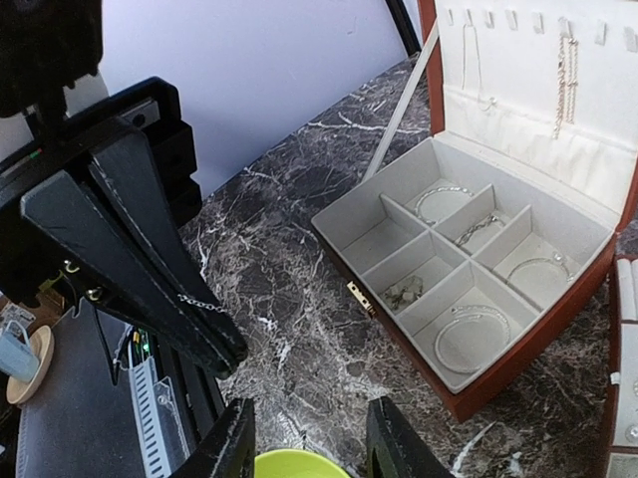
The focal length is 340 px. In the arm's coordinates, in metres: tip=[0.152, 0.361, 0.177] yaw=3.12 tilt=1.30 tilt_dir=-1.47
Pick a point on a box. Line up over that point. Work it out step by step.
Box: at (420, 243)
Going straight down, the gripper lands at: (412, 471)
Error right in the image: about 0.046 m
Error up in the image: about 0.185 m
Image right, in the arm's axes = (cos(yaw), sin(yaw)) = (cos(3.12), sin(3.12)) = (-1.000, 0.022)
Image up, in the arm's axes = (-sin(yaw), cos(yaw)) = (-0.022, -1.000)
Move = error right * image right + error up * image up = 0.046 * (-1.000, 0.022) + 0.185 * (-0.022, -1.000) = (-0.050, -0.184) m
New position = tip + move = (0.152, 0.361) + (-0.050, -0.184) = (0.102, 0.177) m
Distance to move = sqrt((-0.050)^2 + (-0.184)^2) = 0.191 m
Lined up to begin with (within 0.02 m)? 0.191 >= 0.02, so no
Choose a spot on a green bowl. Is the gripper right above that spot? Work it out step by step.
Green bowl: at (280, 463)
Going straight down, the gripper lands at: (412, 471)
Error right in the image: about -0.085 m
Error up in the image: about 0.011 m
Image right, in the arm's axes = (cos(yaw), sin(yaw)) = (cos(3.12), sin(3.12)) = (-1.000, 0.022)
Image up, in the arm's axes = (-sin(yaw), cos(yaw)) = (-0.022, -1.000)
Move = error right * image right + error up * image up = -0.085 * (-1.000, 0.022) + 0.011 * (-0.022, -1.000) = (0.085, -0.013) m
New position = tip + move = (0.152, 0.361) + (0.085, -0.013) = (0.237, 0.348) m
Distance to move = sqrt(0.085^2 + (-0.013)^2) = 0.086 m
Lined up (within 0.02 m)? 0.086 >= 0.02, so no
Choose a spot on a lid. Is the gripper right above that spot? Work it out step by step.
Lid: at (539, 89)
Going straight down, the gripper lands at: (412, 471)
Error right in the image: about 0.188 m
Error up in the image: about 0.205 m
Image right, in the arm's axes = (cos(yaw), sin(yaw)) = (cos(3.12), sin(3.12)) = (-1.000, 0.022)
Image up, in the arm's axes = (-sin(yaw), cos(yaw)) = (-0.022, -1.000)
Move = error right * image right + error up * image up = 0.188 * (-1.000, 0.022) + 0.205 * (-0.022, -1.000) = (-0.193, -0.201) m
New position = tip + move = (0.152, 0.361) + (-0.193, -0.201) = (-0.041, 0.160) m
Distance to move = sqrt((-0.193)^2 + (-0.201)^2) = 0.279 m
Lined up (within 0.02 m)? 0.279 >= 0.02, so no
